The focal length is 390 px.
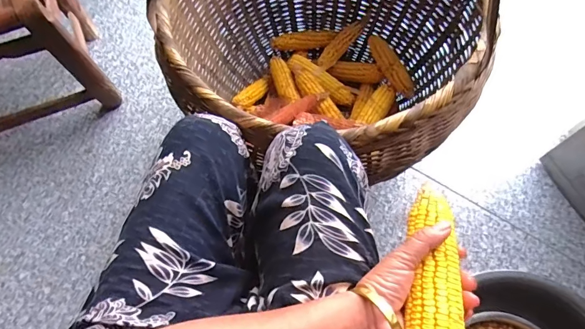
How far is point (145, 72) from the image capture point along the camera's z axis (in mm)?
933

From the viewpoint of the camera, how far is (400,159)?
52.8cm

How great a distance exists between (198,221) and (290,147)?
0.125 metres

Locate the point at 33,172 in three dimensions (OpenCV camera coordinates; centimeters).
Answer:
(-56.1, 1.8, 83.6)

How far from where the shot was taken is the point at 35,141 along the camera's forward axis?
86.7 cm

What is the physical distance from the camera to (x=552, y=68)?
881 mm

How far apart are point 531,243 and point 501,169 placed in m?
0.165

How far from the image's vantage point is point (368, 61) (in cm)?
88.9

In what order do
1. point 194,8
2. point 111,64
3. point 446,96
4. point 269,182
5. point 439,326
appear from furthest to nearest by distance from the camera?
1. point 111,64
2. point 194,8
3. point 446,96
4. point 269,182
5. point 439,326

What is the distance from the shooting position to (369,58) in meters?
0.885

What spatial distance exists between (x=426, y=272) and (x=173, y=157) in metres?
0.281

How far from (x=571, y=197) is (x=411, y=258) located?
0.665 metres

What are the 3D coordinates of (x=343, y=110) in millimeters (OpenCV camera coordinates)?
(111, -117, 834)

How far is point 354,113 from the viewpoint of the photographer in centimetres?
81.6

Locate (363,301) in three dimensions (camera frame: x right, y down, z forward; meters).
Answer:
(0.058, 0.113, 0.318)

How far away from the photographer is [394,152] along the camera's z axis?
51.1 cm

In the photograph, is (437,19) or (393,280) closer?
(393,280)

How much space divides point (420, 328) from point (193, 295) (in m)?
0.215

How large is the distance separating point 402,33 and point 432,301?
25.28 inches

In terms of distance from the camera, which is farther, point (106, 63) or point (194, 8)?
point (106, 63)

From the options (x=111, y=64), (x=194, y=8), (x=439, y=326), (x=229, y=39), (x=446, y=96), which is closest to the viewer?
(x=439, y=326)

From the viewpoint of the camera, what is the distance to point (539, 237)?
0.774 meters

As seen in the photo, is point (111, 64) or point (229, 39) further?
point (111, 64)
